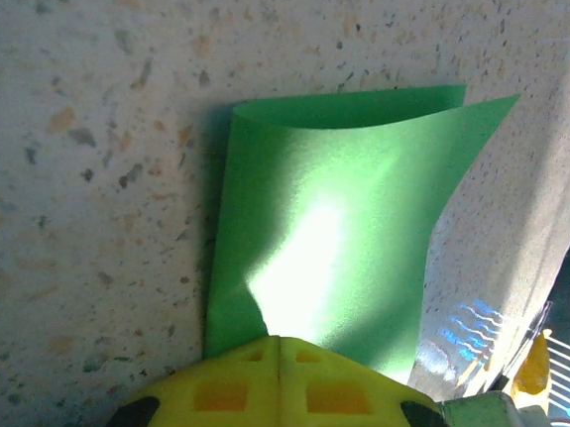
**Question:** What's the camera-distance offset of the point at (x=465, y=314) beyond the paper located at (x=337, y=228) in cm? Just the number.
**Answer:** 13

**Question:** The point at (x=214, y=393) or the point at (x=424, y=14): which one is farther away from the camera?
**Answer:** point at (x=424, y=14)

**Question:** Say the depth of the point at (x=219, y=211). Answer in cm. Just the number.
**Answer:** 7

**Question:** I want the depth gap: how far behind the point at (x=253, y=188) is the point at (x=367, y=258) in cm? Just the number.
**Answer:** 4

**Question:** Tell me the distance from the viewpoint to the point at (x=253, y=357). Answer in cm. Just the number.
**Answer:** 8

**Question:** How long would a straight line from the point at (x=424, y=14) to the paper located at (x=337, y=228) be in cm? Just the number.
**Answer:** 5

